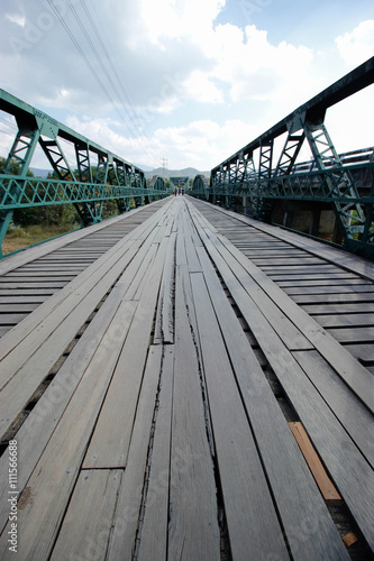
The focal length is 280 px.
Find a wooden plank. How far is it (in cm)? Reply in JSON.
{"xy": [235, 445], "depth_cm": 181.6}
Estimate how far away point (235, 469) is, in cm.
169.1
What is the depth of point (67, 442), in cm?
185.3
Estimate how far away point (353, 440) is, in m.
1.853
